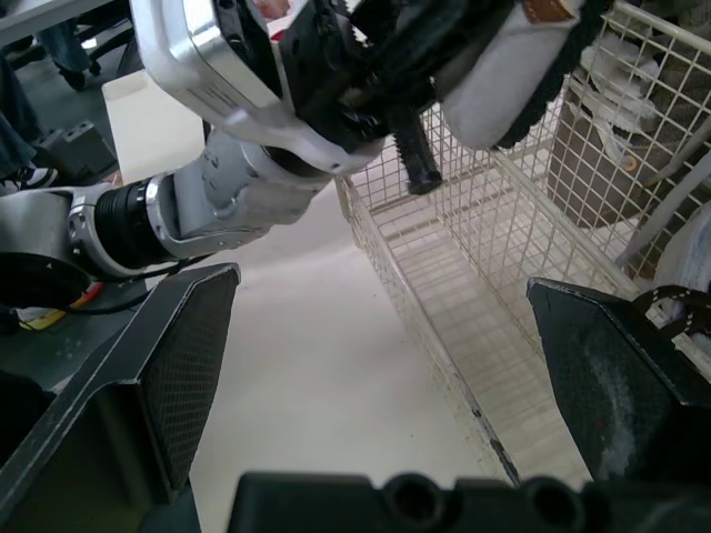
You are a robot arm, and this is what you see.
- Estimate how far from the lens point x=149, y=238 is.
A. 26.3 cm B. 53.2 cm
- A
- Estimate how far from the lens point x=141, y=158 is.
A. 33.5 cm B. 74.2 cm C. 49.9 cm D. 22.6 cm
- C
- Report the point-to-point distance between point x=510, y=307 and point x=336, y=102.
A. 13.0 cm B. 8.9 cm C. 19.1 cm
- C
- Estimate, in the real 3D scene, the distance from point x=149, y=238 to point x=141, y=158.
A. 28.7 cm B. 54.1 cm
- A
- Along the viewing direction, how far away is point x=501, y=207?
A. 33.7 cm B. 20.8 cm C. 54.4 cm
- A
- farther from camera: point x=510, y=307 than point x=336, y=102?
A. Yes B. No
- A
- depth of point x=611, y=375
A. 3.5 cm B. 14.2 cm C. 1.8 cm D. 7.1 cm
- D
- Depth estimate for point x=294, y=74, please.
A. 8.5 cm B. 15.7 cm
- B
